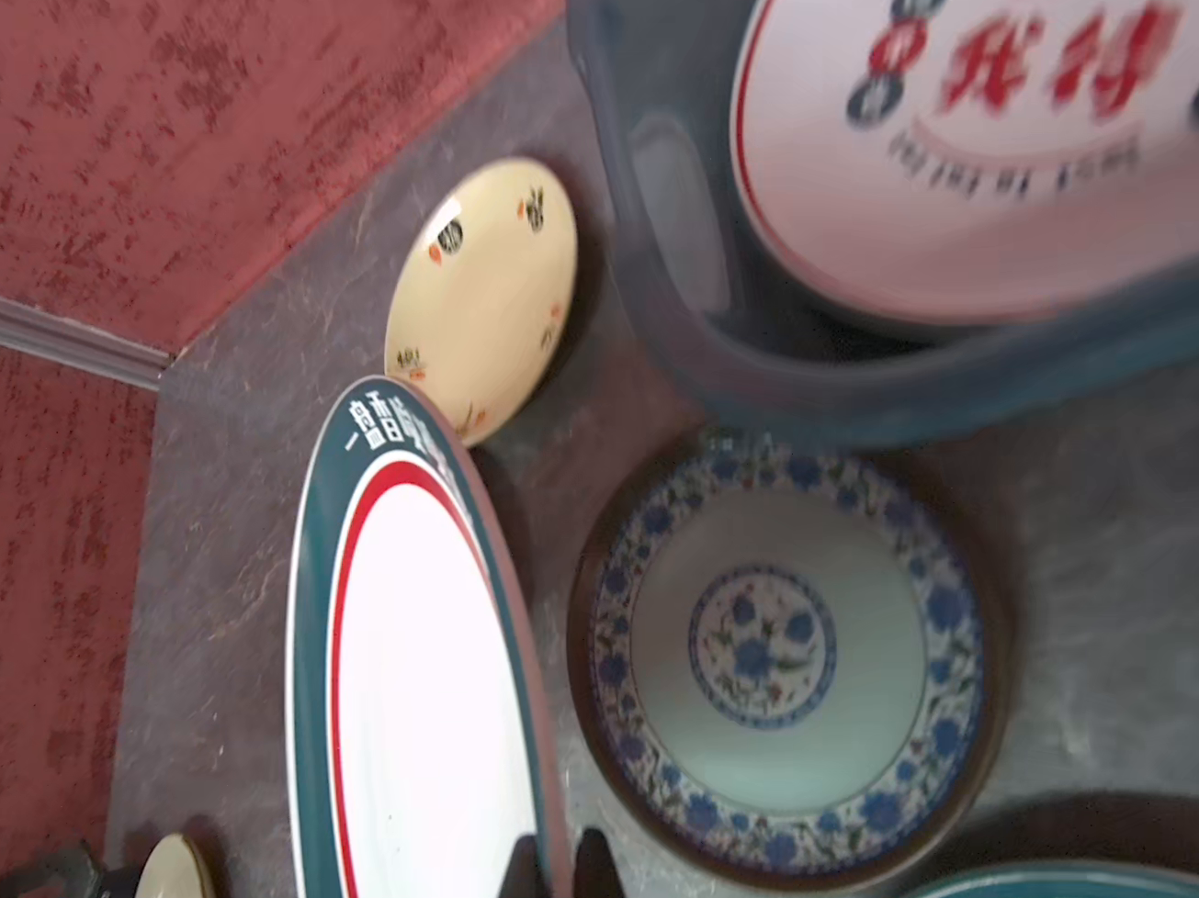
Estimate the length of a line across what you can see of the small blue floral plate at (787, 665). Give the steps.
True size ≈ 15.0 cm
Opposite edges: (569, 620), (1002, 711)
Size in pixels = √((1002 - 569)² + (711 - 620)²) = 442 px
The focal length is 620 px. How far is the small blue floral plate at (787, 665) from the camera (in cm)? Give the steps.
Distance from the camera = focal length × true size / size in pixels = 620 × 15.0 / 442 = 21.0 cm
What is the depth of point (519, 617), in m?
0.091
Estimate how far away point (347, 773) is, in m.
0.190
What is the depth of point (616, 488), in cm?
28.1
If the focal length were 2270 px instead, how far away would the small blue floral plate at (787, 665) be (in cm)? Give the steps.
Distance from the camera = focal length × true size / size in pixels = 2270 × 15.0 / 442 = 77.0 cm
